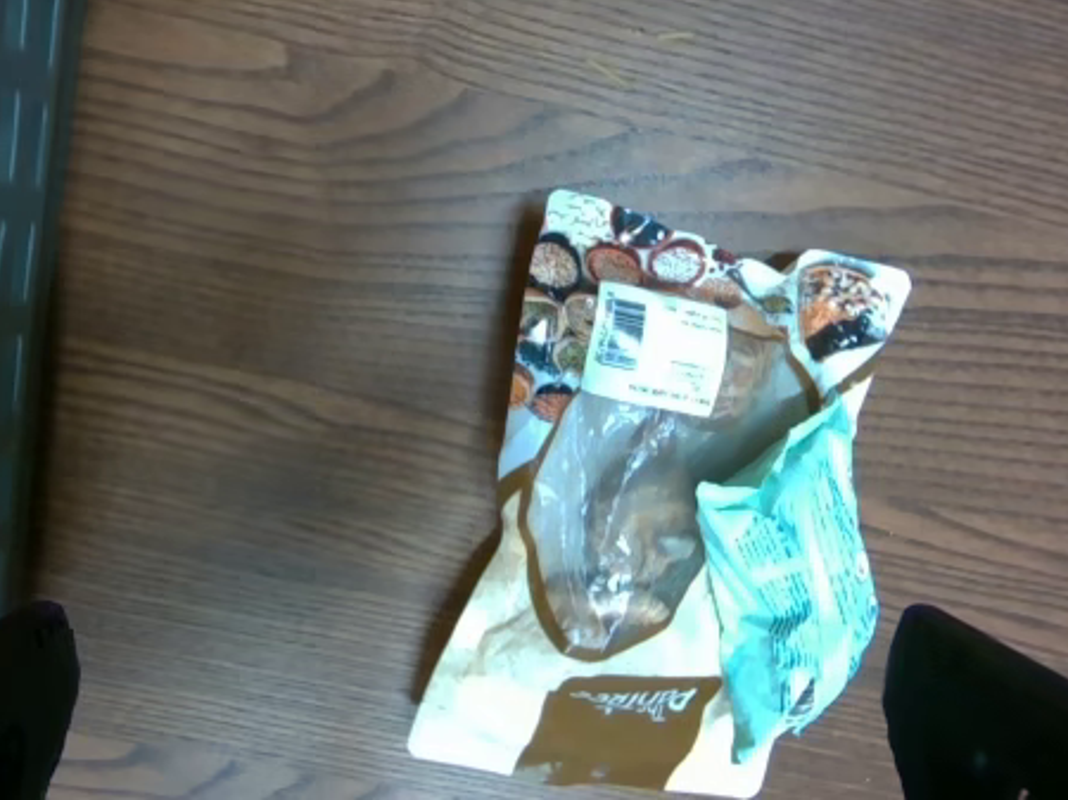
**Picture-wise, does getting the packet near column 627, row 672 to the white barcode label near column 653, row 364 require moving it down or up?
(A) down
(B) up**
(B) up

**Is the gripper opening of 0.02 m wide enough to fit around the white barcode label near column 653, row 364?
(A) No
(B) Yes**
(A) No

